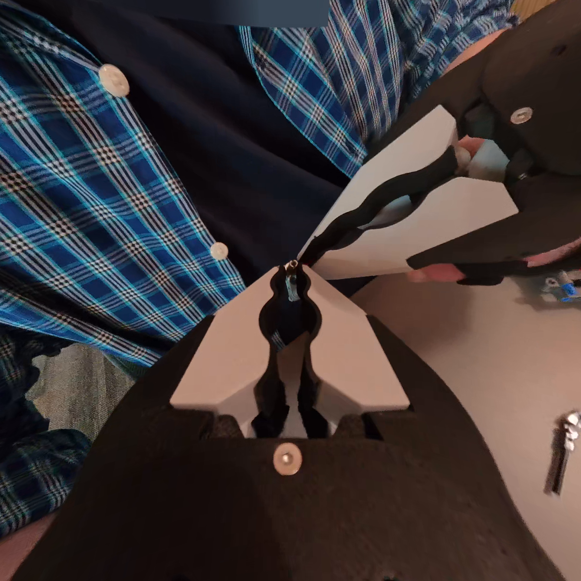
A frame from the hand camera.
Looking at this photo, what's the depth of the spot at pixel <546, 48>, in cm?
About 8.7cm
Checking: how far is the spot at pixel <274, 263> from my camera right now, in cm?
About 18.4cm
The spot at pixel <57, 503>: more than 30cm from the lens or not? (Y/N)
N
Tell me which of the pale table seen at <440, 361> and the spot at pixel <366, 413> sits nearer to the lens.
The spot at pixel <366, 413>
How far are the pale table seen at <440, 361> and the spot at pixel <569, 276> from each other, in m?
About 0.121m
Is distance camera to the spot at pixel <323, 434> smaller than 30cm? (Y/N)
Y
